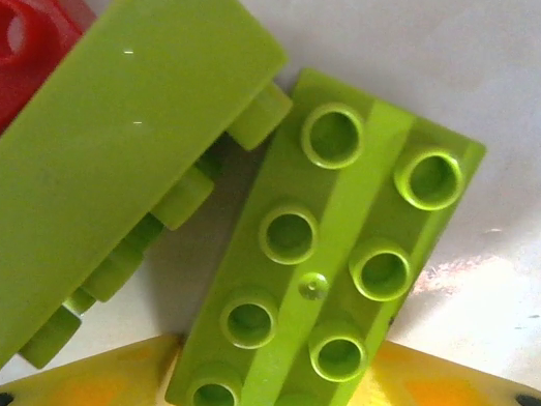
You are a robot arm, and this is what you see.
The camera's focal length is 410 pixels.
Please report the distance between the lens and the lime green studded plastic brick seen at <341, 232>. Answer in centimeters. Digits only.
7.0
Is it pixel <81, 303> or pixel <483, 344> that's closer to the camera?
pixel <81, 303>
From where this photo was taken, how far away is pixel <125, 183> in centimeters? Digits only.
5.1
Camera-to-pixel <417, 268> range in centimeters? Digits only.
7.2
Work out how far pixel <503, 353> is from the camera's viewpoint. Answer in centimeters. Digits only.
9.6
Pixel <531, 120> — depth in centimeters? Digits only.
8.2
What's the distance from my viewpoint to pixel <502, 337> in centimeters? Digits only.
9.4
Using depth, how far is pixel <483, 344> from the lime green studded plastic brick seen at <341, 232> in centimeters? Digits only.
5.3
